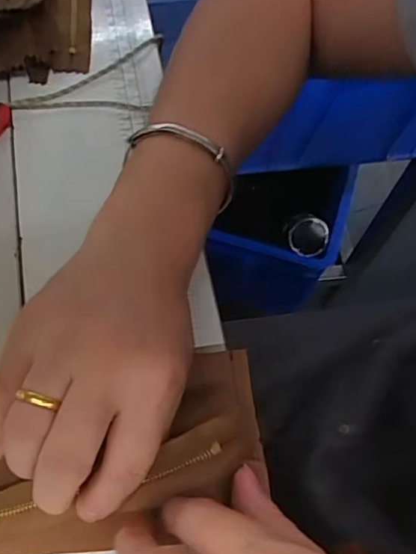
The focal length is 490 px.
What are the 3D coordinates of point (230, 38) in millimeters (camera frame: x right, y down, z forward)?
(7, -119, 303)

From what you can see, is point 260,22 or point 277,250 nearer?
point 260,22

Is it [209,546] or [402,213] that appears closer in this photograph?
[209,546]

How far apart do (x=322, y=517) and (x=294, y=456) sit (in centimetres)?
5.6

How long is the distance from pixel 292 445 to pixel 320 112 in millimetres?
403

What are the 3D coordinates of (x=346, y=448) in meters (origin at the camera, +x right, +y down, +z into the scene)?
(0.103, 0.133, 0.376)

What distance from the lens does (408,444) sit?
13.94 inches

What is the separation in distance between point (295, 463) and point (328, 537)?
0.207ft

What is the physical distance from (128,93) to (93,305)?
0.22m

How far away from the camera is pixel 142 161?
0.868ft

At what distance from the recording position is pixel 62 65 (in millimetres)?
388

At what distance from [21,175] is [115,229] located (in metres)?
0.18

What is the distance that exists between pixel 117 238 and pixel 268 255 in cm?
66.7

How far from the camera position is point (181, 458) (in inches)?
8.85

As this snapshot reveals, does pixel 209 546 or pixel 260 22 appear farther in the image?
pixel 260 22

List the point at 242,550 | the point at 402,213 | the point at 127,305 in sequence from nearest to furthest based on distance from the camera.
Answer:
the point at 242,550 → the point at 127,305 → the point at 402,213

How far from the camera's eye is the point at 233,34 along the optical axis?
0.993 ft

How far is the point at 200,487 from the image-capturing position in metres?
0.23

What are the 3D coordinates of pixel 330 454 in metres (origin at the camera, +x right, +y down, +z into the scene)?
(0.092, 0.139, 0.376)

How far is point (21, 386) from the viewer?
185mm

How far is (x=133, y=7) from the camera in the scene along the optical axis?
47.1 centimetres

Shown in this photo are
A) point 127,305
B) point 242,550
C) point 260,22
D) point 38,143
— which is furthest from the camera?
point 38,143

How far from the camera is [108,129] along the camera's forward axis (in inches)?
14.68
